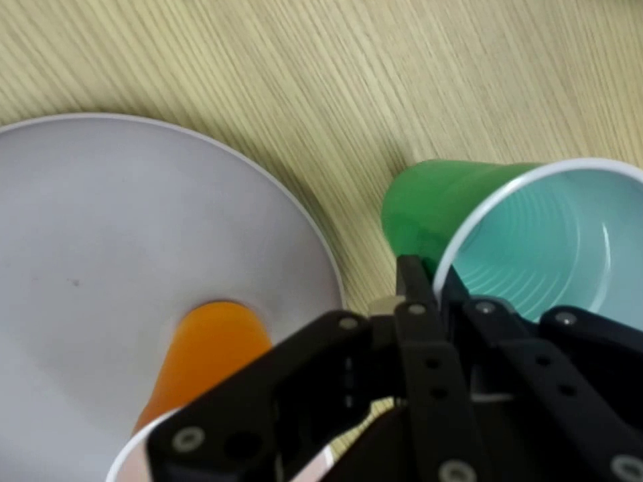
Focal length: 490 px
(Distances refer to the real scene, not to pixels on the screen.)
How far is pixel (x=398, y=302) from pixel (x=130, y=219)? 196 mm
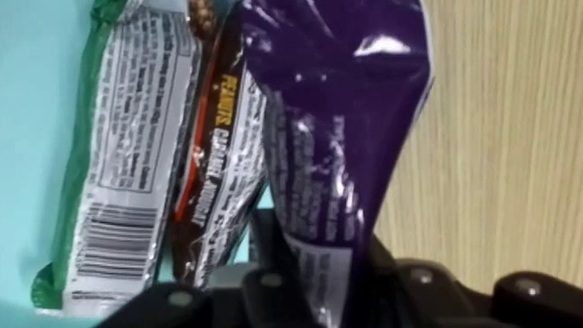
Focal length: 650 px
How far is pixel (x=3, y=46) from pixel (x=45, y=85)? 19 mm
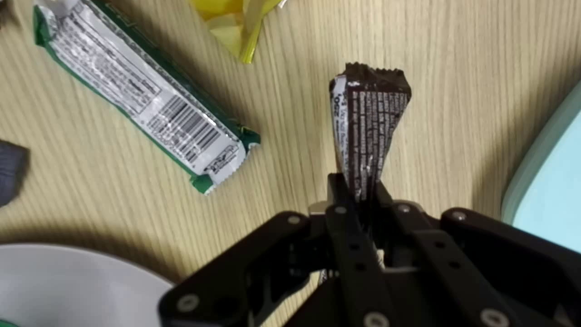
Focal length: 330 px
How far is pixel (x=275, y=29) from pixel (x=513, y=98)? 153 mm
